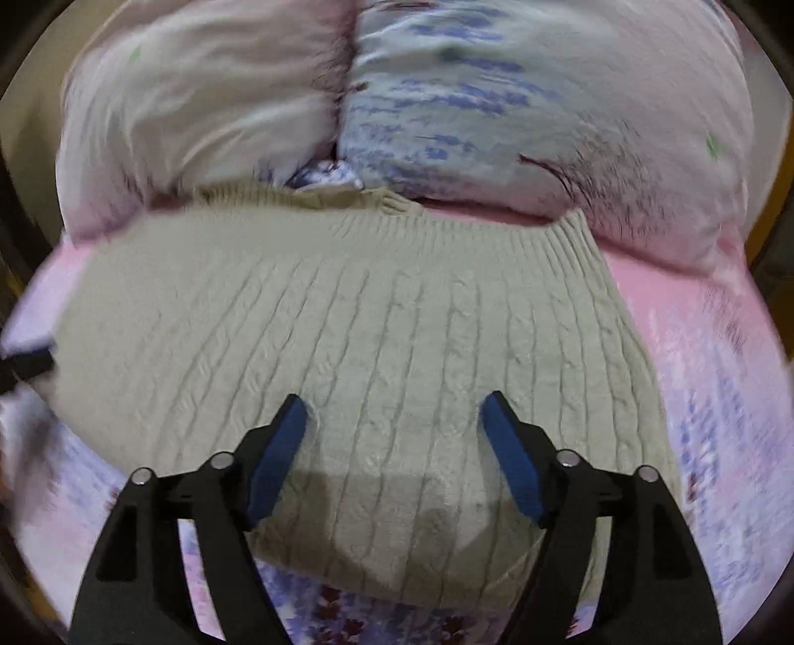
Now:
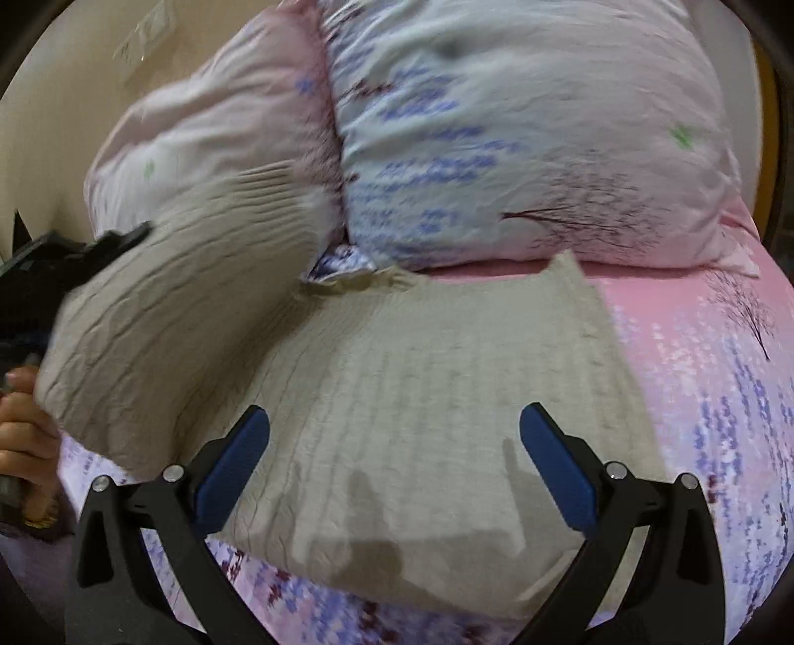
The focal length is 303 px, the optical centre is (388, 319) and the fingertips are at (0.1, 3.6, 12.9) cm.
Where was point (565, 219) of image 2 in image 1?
[583, 181]
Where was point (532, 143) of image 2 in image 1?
[569, 97]
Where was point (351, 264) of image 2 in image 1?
[335, 178]
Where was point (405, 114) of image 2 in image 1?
[440, 34]
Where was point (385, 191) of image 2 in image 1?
[396, 106]
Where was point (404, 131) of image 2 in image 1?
[435, 49]
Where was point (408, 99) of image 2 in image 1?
[449, 20]
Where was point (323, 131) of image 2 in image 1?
[338, 37]
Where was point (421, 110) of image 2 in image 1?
[460, 34]
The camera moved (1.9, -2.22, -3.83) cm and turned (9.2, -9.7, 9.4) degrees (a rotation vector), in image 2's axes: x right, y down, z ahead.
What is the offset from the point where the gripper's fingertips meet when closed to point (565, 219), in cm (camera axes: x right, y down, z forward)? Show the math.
Same point in image 1: (583, 181)
Lens distortion: too large to triangulate
Estimated depth ≈ 20.9 cm
Right of the camera ≈ 14.7 cm
Down from the camera ≈ -8.3 cm
From the fingertips = (right, down, depth) - fingertips = (14.7, -8.3, 20.9) - (0.1, 3.6, 12.9) = (14.6, -11.9, 8.0) cm
Would the fingertips close on that exact spot? no
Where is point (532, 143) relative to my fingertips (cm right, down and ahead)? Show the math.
Same point in image 1: (569, 97)
Lens distortion: too large to triangulate
Estimated depth ≈ 18.4 cm
Right of the camera ≈ 11.0 cm
Down from the camera ≈ -13.5 cm
From the fingertips = (right, down, depth) - fingertips = (11.0, -13.5, 18.4) - (0.1, 3.6, 12.9) = (10.9, -17.1, 5.5) cm
Would the fingertips close on that exact spot? no
